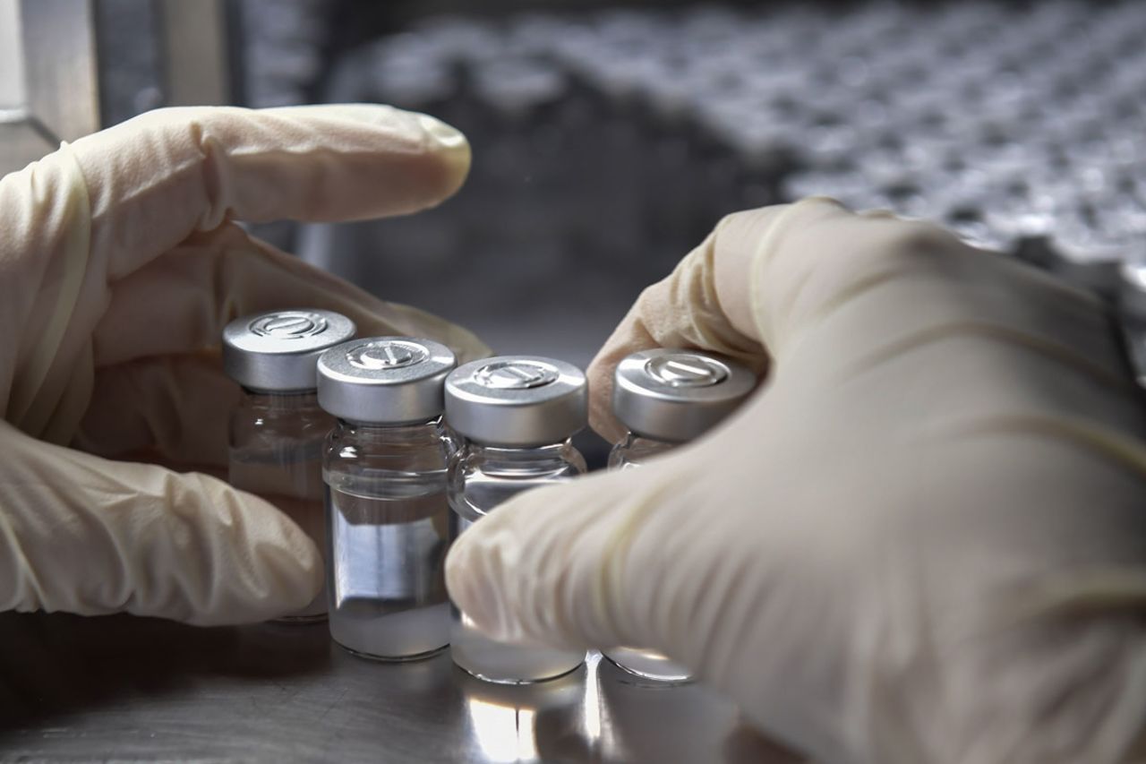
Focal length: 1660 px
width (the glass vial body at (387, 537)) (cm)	1.8
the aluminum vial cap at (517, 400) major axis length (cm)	2.0
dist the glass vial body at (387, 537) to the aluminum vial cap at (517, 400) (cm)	3.4
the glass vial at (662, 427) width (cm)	1.7
